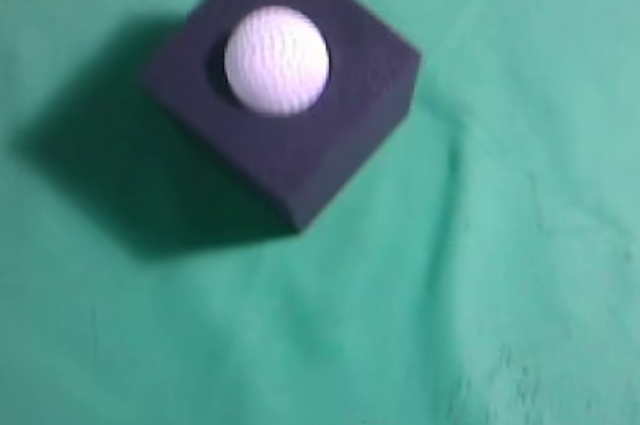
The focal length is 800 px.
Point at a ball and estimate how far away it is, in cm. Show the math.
Location: (277, 59)
Edges: (276, 5), (276, 116)
Span in pixels = 116 - 5 = 111 px
Physical span ≈ 4.3 cm
Depth = focal length × physical span / span in pixels = 800 × 4.3 / 111 = 31.0 cm
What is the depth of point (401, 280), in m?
0.388
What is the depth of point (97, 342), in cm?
38.4
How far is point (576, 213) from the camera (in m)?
0.391
